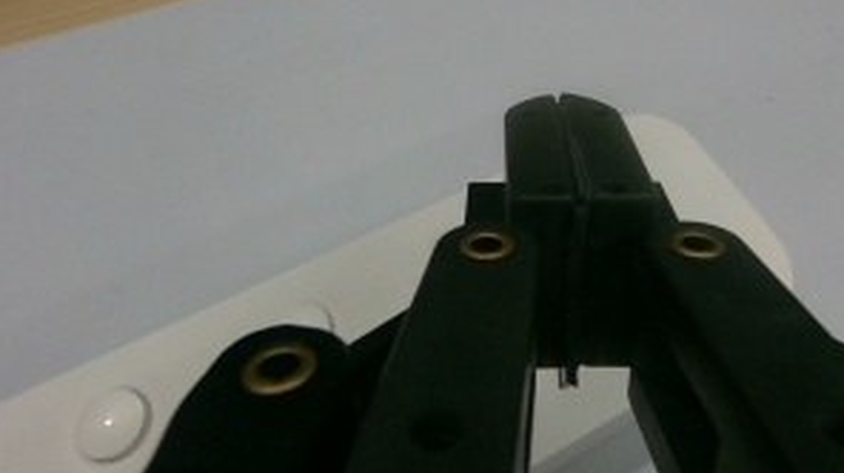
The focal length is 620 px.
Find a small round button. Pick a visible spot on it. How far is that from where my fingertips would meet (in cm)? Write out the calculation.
Where the fingertips would meet: pixel (568, 188), depth ≈ 11.2 cm
Small round button: pixel (112, 420), depth ≈ 13.0 cm
Forward = object depth − fingertip depth = 13.0 − 11.2 = 1.8 cm
Right of the fingertips ≈ -9.5 cm
Down from the fingertips ≈ 5.0 cm
Distance = √(forward² + right² + down²) = √(1.8² + (-9.5)² + 5.0²) = 10.9 cm
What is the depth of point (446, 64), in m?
0.23
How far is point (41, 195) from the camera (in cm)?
19.7
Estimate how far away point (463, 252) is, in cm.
7.4
